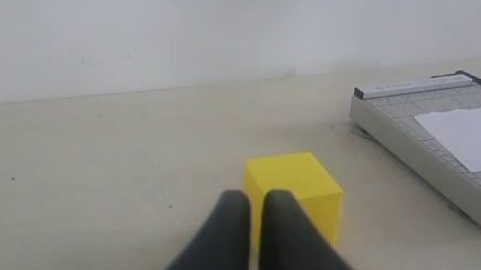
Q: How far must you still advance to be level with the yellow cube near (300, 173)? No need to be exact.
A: About 27 centimeters.
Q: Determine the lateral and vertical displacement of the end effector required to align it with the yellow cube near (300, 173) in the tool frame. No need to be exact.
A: It's 4 centimeters right and 13 centimeters down.
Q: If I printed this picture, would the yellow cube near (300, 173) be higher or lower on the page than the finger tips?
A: The yellow cube near (300, 173) is higher in the picture.
